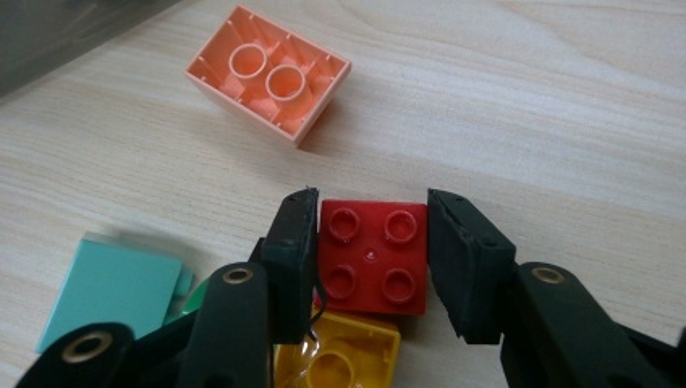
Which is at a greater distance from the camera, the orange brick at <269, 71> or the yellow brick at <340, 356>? My answer is the orange brick.
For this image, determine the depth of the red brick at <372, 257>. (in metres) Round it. It's roughly 0.09 metres from the lens.
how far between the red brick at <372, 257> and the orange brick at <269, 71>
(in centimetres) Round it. I get 7 centimetres.
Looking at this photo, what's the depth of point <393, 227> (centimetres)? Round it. Approximately 9 centimetres.
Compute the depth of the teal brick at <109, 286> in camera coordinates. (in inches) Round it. I'd estimate 4 inches.
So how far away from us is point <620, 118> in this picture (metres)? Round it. Maybe 0.12 metres.
